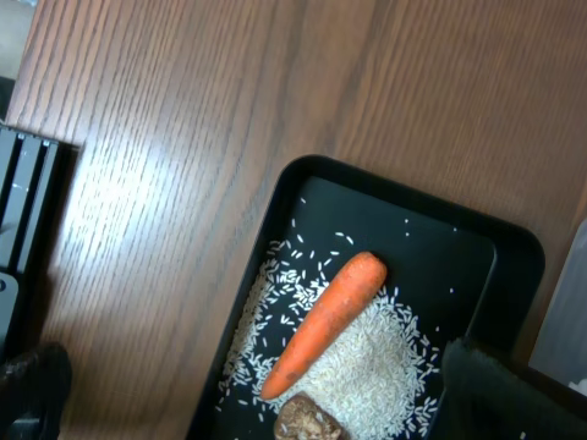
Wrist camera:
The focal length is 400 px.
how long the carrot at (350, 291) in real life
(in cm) It's 13.6 centimetres long.
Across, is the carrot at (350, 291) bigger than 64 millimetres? No
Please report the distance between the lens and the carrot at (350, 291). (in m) About 0.277 metres.
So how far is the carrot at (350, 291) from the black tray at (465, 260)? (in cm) roughly 9.7 centimetres
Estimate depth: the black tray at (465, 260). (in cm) 29.8 centimetres from the camera.
